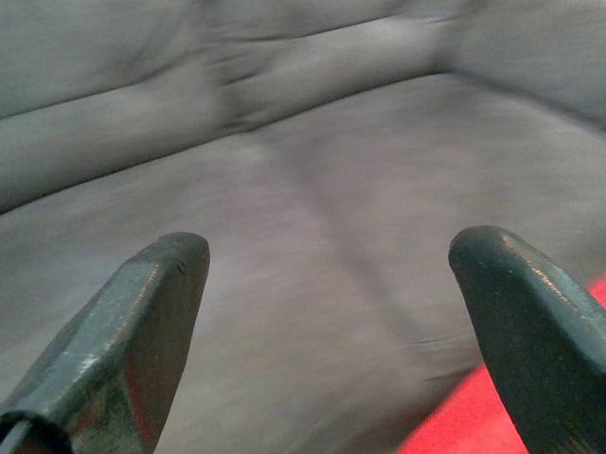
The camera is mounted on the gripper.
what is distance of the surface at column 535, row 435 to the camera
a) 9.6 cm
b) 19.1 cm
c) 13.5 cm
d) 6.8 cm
d
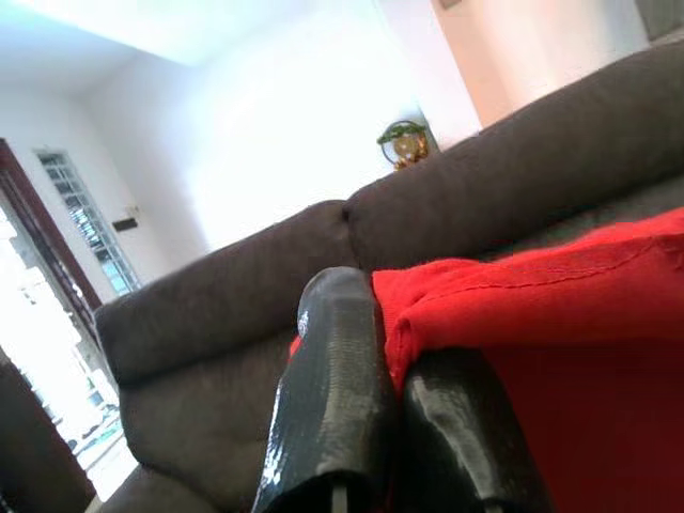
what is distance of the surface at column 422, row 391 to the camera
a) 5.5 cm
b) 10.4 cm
a
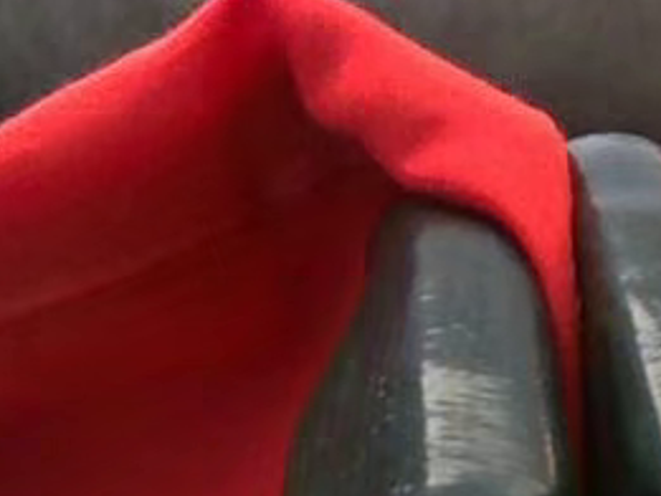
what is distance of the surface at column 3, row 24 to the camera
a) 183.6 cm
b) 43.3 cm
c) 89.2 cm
c
